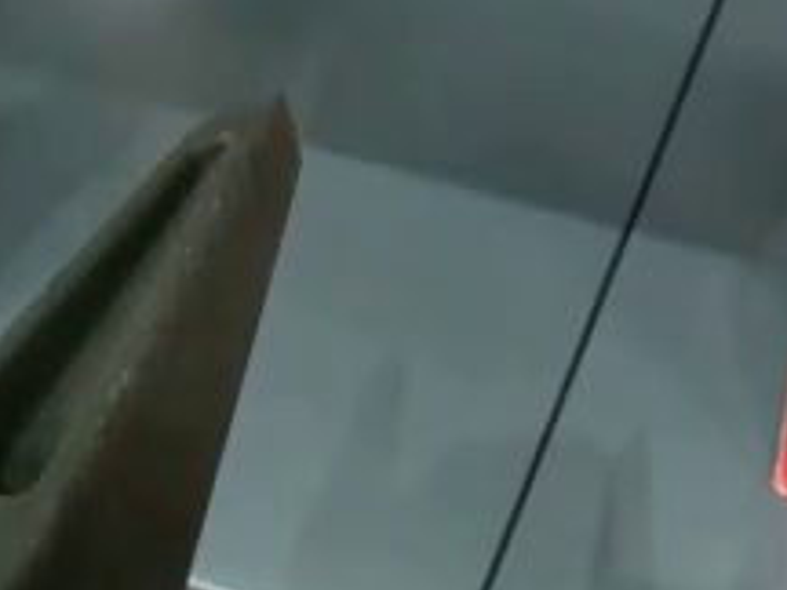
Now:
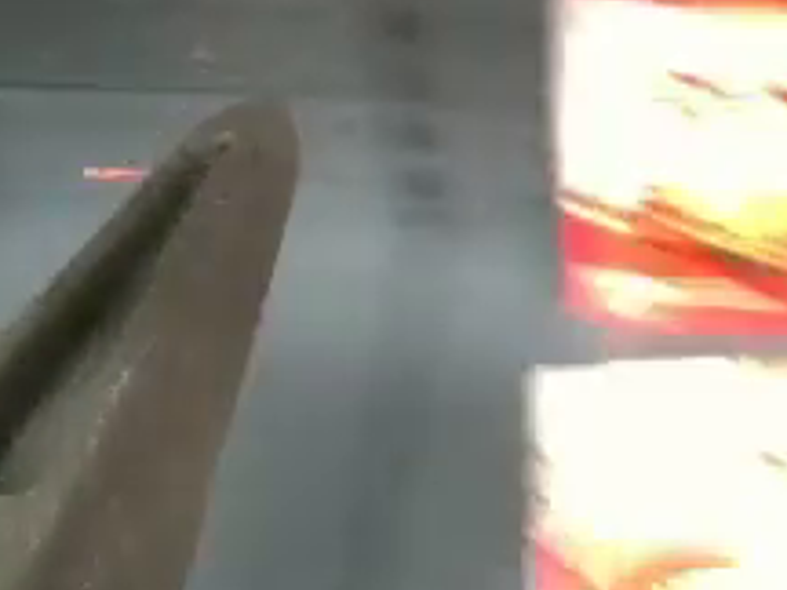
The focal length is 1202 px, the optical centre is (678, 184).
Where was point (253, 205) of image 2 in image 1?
on the gripper
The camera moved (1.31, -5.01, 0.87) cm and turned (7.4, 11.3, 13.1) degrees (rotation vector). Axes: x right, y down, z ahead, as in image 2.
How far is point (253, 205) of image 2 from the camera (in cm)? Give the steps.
Same point in image 1: it moves with the camera, so can't triangulate
Depth ≈ 11.0 cm
